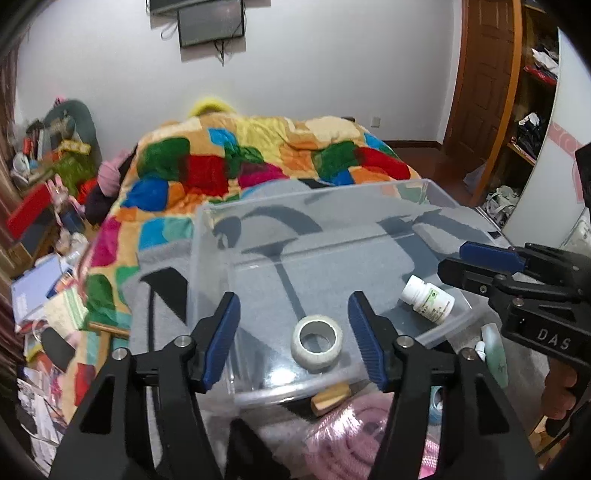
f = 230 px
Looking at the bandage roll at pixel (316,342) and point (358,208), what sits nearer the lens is the bandage roll at pixel (316,342).
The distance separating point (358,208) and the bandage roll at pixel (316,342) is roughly 5 inches.
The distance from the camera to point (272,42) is 42 inches.
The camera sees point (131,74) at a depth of 35 inches.
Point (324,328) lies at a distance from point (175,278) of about 6 inches.
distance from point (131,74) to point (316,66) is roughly 50 inches
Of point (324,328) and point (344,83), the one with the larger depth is point (344,83).
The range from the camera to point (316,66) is 50 inches.
